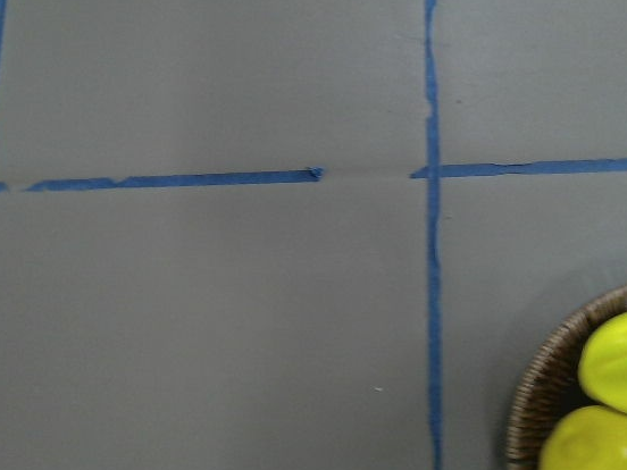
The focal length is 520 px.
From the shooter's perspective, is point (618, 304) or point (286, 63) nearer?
point (618, 304)

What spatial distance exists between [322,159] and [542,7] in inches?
8.55

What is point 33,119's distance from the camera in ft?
1.565

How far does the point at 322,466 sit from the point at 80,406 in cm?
20.1

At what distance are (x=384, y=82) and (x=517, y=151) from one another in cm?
12.0

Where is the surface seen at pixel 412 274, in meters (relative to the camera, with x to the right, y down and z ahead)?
(0.077, 0.030, 0.405)

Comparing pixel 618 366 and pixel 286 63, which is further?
pixel 286 63

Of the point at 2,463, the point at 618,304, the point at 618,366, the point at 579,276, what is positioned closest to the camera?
the point at 618,366

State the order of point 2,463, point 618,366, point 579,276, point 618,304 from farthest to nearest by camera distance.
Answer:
point 2,463 → point 579,276 → point 618,304 → point 618,366

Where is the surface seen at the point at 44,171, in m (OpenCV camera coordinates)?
(-0.237, -0.056, 0.466)

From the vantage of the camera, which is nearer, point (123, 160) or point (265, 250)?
point (265, 250)

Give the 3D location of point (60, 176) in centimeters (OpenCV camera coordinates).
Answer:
(-22.1, -5.1, 46.3)

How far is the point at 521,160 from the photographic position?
0.409m

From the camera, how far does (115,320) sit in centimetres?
43.2

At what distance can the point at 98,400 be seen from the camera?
1.384ft

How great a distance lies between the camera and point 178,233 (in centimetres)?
43.8

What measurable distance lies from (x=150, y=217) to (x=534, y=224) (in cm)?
30.9

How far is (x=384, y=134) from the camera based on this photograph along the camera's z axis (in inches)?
16.86

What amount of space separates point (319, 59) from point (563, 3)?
0.202 m

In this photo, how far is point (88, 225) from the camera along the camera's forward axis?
45.1 centimetres

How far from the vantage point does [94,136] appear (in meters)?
0.465

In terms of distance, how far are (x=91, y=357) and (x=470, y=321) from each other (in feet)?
0.998

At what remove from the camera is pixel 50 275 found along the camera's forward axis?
0.447 metres
